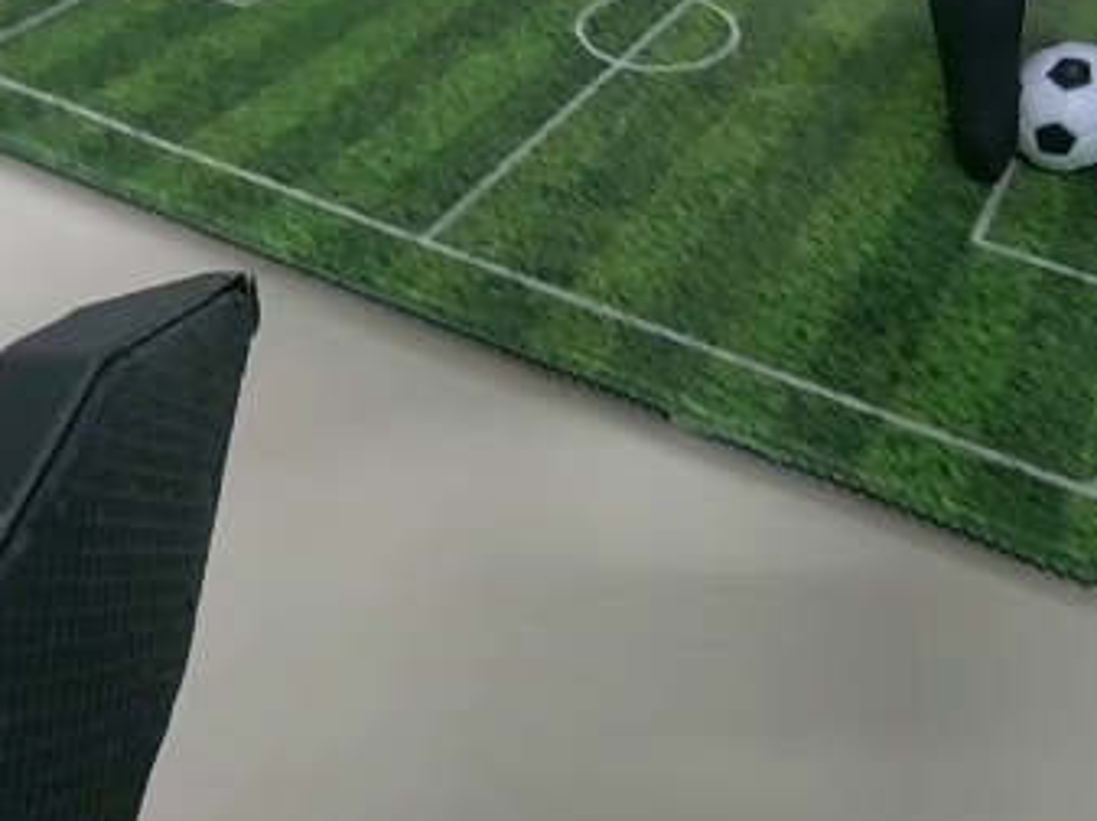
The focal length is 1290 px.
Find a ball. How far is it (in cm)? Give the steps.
Position in the image: (1072, 86)
Endpoints: (1077, 43), (1077, 167)
Size in pixels = 167 - 43 = 124 px
Real size: about 2.2 cm
Distance from the camera = focal length * real size / size in pixels = 1290 * 2.2 / 124 = 22.9 cm
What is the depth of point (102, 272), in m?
0.195
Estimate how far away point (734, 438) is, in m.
0.168
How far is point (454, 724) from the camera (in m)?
0.134
